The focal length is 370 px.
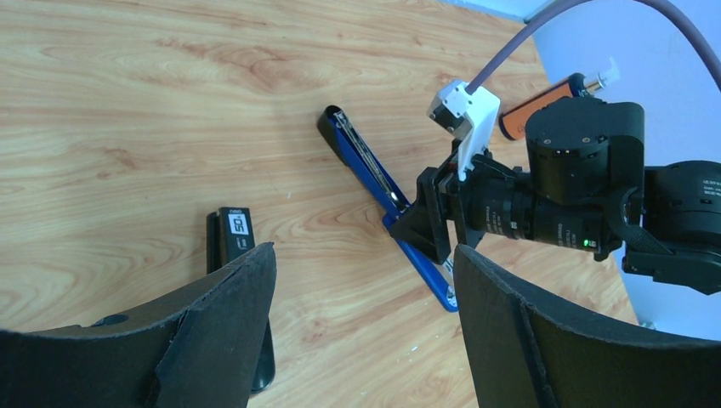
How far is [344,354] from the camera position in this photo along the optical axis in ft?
1.189

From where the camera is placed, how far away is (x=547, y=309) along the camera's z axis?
0.083 m

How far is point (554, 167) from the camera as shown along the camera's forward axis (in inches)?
9.34

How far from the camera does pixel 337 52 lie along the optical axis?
0.463m

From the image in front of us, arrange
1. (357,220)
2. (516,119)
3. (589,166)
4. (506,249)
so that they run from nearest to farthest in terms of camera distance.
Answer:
(589,166) < (357,220) < (506,249) < (516,119)

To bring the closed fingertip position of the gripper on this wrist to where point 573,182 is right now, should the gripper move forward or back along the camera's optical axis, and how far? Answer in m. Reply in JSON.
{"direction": "forward", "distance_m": 0.091}

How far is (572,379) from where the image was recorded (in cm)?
6.5

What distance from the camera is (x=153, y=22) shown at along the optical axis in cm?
33.9

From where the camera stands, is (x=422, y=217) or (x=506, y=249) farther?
(x=506, y=249)

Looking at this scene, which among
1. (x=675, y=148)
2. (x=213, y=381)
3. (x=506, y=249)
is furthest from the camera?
(x=675, y=148)

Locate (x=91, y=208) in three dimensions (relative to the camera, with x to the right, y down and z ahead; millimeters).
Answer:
(-209, 1, 275)

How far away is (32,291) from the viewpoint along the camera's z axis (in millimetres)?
245

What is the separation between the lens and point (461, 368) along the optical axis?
0.443m

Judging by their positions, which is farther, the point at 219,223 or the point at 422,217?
the point at 422,217

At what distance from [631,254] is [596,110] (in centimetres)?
10.0

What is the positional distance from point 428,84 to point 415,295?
31.5 cm

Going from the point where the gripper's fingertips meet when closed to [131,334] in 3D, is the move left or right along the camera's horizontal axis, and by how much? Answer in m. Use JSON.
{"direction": "left", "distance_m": 0.037}

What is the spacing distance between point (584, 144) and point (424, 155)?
11.51 inches

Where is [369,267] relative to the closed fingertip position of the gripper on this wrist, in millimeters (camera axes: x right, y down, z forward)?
(4, 48, 256)

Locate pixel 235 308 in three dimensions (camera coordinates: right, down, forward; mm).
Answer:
(-36, 28, 100)

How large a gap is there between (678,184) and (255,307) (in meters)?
0.286

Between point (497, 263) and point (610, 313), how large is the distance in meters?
0.333

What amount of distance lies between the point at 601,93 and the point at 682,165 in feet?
2.072

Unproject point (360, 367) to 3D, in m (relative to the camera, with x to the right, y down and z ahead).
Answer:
(-0.007, 0.161, 0.368)

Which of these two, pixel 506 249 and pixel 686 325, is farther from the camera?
pixel 686 325

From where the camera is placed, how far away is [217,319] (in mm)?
89

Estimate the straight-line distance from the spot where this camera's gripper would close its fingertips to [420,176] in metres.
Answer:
0.188
